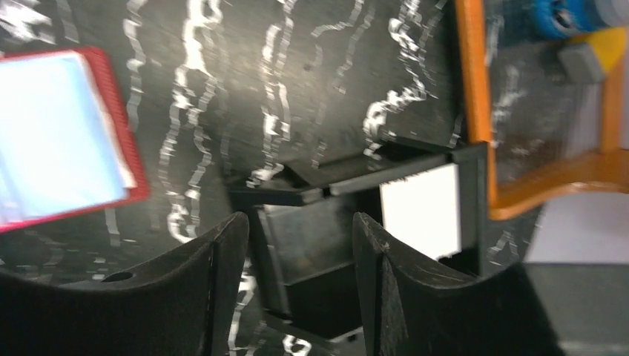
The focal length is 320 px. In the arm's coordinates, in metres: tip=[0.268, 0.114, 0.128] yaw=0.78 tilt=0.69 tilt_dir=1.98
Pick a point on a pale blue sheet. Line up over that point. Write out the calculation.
Pale blue sheet: at (59, 173)
Spot straight below the gripper: (276, 190)
Gap right in the image ≈ -0.137 m
Gap up in the image ≈ 0.007 m
Image right, in the arm's axes = (cos(yaw), sin(yaw)) = (cos(0.78), sin(0.78)) = (0.711, 0.703)
Image up, in the arm's axes = (-sin(yaw), cos(yaw)) = (-0.703, 0.711)
Move = gap right × image right + gap up × image up = -0.137 × (0.711, 0.703) + 0.007 × (-0.703, 0.711) = (-0.102, -0.091) m
Target = tip + move = (0.268, 0.114) + (-0.102, -0.091) = (0.166, 0.023) m
Length of the move = √((-0.102)² + (-0.091)²) = 0.137 m
Already lined up (within 0.02 m)? 0.137 ≥ 0.02, so no
